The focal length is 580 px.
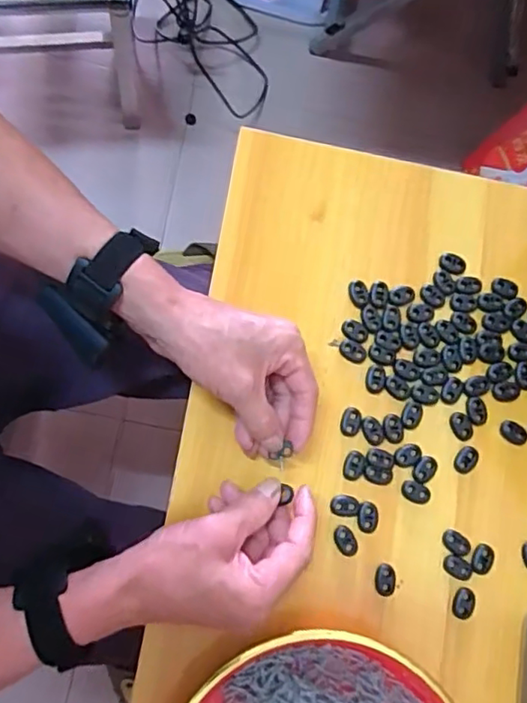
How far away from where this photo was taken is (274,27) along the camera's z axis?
0.97 meters

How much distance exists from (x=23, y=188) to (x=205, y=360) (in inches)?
6.04

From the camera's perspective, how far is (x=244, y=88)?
969 mm

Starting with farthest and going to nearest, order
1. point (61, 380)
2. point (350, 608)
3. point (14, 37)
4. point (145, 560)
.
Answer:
point (14, 37), point (61, 380), point (350, 608), point (145, 560)

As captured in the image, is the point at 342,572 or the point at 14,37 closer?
the point at 342,572

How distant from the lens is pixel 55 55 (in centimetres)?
87.2

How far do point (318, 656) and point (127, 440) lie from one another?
0.52 m

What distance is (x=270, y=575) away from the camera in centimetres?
36.6

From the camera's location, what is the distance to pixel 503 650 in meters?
0.45

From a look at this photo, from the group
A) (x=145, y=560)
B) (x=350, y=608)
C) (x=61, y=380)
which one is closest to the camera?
(x=145, y=560)

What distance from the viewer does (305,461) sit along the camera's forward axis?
44.8 centimetres

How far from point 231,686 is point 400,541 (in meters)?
0.16

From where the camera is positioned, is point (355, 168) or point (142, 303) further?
point (355, 168)

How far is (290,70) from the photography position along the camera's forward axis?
3.327 ft

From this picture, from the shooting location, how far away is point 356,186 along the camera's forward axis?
1.561ft

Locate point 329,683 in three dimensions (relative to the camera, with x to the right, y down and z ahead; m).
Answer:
(0.045, 0.230, 0.420)

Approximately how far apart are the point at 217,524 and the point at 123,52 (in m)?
0.71

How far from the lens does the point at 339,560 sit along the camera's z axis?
0.44m

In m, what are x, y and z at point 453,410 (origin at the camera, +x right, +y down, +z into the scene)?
(0.146, 0.045, 0.466)

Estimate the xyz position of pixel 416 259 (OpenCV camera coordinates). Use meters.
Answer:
(0.122, -0.074, 0.477)

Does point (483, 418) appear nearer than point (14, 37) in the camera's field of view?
Yes

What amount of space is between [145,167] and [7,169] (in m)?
0.63
